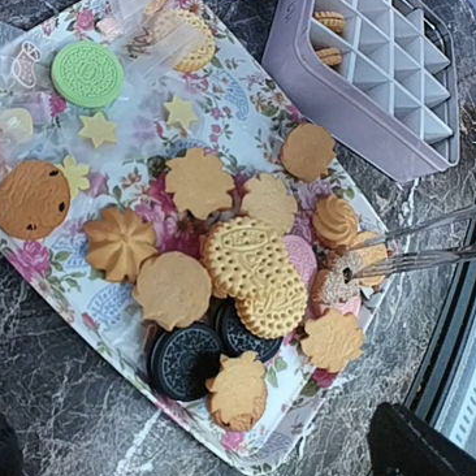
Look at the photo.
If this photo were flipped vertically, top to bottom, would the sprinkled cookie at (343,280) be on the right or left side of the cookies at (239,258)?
right

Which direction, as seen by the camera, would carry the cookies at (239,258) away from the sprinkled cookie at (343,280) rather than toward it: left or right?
left

